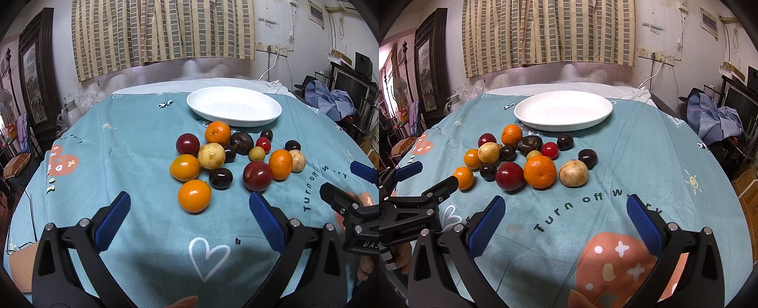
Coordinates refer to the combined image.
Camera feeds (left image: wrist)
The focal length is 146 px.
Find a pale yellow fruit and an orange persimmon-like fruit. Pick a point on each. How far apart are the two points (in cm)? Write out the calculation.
Pale yellow fruit: at (211, 155), depth ≈ 18.6 cm
Orange persimmon-like fruit: at (184, 167), depth ≈ 18.8 cm
Offset in the image plane ≈ 3.8 cm
Depth offset = 18.8 − 18.6 = 0.2 cm
Straight-line distance = √(offset in the image plane² + depth offset²) = √(3.8² + 0.2²) = 3.8 cm
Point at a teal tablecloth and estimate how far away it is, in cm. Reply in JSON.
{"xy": [132, 151], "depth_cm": 25.8}
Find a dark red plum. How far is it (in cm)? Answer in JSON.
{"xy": [188, 144], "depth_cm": 22.3}
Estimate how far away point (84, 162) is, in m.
0.23
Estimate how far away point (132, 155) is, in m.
0.25
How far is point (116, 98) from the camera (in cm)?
52.6
